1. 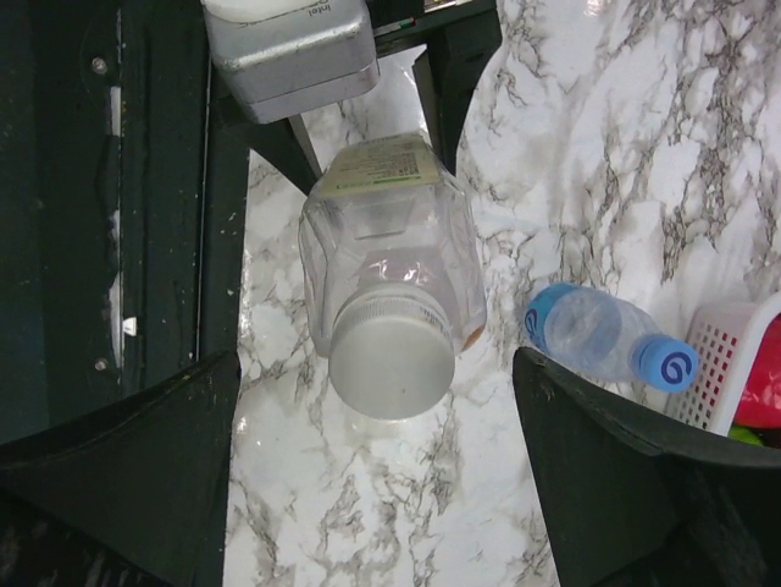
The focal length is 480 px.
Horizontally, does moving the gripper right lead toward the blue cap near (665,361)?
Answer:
yes
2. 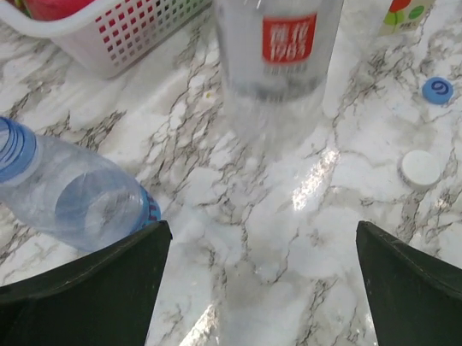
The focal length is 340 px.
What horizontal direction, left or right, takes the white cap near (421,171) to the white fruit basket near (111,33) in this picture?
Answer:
left
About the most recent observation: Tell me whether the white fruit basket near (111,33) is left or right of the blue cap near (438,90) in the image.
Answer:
left
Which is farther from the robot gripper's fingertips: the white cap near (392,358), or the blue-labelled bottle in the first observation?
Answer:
the blue-labelled bottle
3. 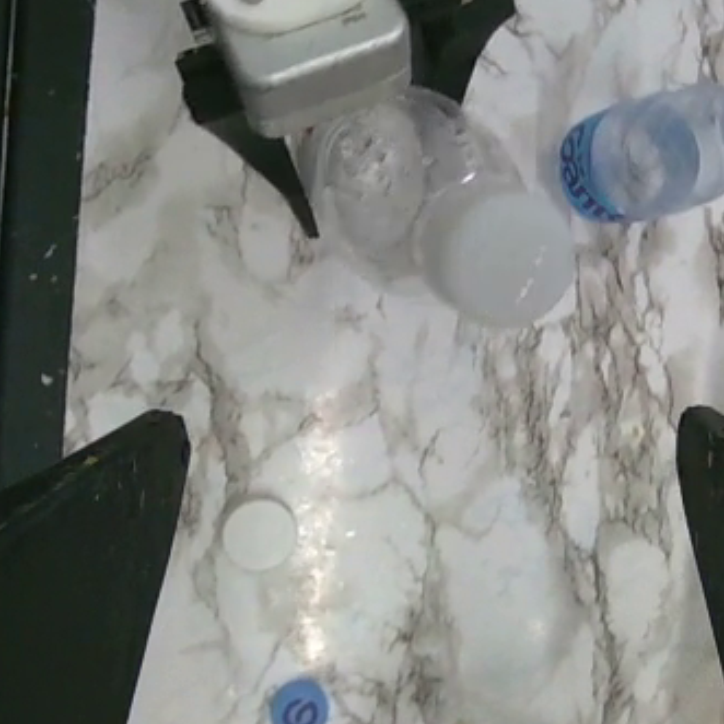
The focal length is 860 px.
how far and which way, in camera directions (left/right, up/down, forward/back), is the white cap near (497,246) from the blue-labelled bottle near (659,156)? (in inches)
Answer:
3.3 in to the left / 2.3 in down / 8.3 in back
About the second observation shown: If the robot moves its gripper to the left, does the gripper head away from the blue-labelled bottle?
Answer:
no
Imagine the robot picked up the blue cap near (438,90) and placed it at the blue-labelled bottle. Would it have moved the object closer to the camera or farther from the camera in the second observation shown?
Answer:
closer
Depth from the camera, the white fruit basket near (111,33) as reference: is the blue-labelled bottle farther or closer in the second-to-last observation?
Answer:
closer
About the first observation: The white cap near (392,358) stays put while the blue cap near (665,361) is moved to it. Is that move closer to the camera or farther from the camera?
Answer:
closer
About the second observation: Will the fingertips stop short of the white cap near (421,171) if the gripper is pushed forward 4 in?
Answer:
yes
